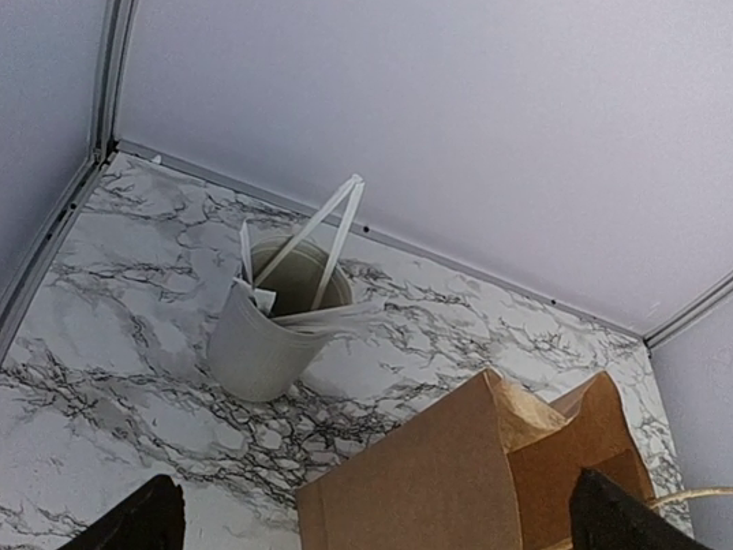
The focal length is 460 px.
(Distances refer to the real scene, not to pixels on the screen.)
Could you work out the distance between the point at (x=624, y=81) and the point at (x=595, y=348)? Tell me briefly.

Just about 0.516 m.

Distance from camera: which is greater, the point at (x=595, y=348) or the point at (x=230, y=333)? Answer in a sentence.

That's the point at (x=595, y=348).

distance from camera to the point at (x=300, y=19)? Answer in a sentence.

I'd say 0.485 m.

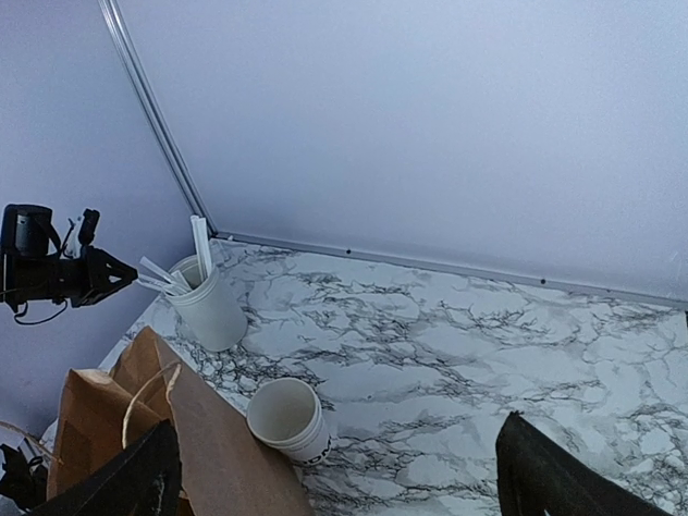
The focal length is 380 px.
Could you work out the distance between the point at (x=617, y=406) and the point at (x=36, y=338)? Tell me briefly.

Just about 1.076 m.

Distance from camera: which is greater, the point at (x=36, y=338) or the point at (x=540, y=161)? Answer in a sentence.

That's the point at (x=36, y=338).

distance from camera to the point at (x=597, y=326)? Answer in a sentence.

I'd say 0.519 m.

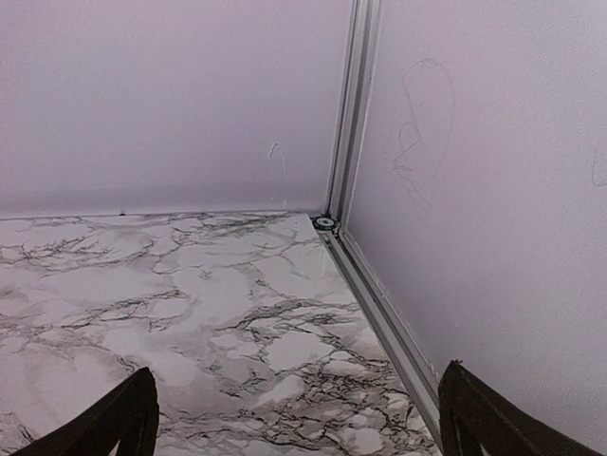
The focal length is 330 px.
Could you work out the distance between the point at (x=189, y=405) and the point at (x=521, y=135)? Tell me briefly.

Just about 0.314 m.

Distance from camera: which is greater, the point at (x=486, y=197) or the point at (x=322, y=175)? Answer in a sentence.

That's the point at (x=322, y=175).

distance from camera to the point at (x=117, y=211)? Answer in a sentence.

I'd say 0.463 m.

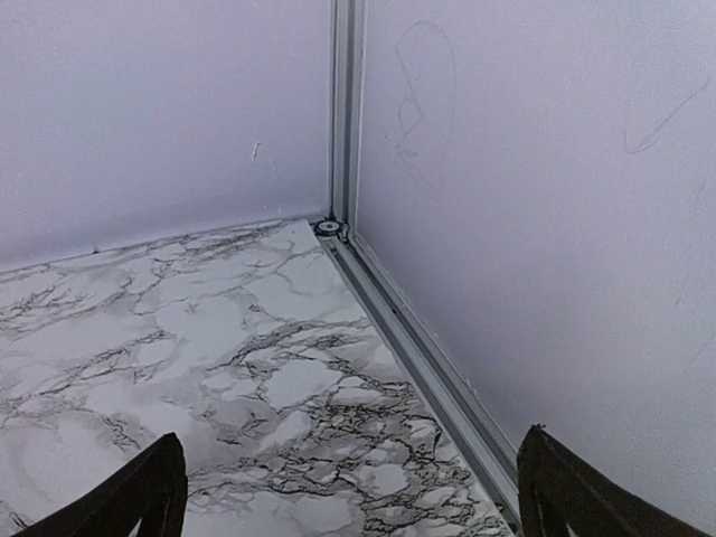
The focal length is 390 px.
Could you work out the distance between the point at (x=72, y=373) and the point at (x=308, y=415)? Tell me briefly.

Just about 0.203 m.

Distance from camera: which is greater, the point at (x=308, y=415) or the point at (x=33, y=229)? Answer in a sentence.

That's the point at (x=33, y=229).

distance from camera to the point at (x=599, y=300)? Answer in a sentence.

I'd say 0.185 m.

